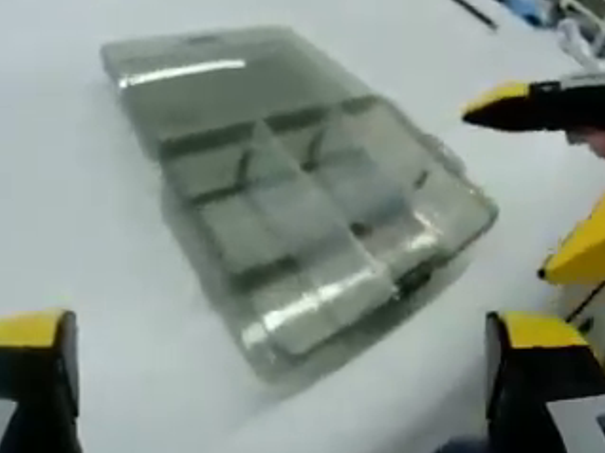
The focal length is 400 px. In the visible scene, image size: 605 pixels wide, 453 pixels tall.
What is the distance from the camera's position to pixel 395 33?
17.90 inches

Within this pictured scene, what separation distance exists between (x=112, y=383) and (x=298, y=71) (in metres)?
0.263

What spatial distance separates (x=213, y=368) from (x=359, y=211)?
0.374ft

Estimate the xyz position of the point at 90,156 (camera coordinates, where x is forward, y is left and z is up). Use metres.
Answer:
(0.217, 0.128, 0.038)

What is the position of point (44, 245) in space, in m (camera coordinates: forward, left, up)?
(0.177, 0.131, -0.016)

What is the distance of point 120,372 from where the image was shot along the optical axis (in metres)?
0.160

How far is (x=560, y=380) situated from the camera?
0.076 metres

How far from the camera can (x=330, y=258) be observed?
0.607 feet

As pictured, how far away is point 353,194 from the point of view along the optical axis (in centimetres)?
23.2

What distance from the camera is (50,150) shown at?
20.9 centimetres

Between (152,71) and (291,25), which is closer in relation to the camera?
(152,71)

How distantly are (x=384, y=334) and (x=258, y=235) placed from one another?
8.9cm

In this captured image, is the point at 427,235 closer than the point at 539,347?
No

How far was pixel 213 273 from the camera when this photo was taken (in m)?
0.204

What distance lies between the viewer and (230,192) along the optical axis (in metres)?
0.236

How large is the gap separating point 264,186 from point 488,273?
0.167m

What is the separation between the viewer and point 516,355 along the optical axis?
3.55 inches

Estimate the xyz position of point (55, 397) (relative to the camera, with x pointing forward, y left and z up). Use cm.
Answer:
(6.7, 4.9, -3.9)

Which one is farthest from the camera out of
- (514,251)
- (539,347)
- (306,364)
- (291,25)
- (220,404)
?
(291,25)

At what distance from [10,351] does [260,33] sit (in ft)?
1.002

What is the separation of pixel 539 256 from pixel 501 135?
0.153 metres

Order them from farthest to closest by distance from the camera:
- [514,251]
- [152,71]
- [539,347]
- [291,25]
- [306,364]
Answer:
1. [291,25]
2. [514,251]
3. [152,71]
4. [306,364]
5. [539,347]
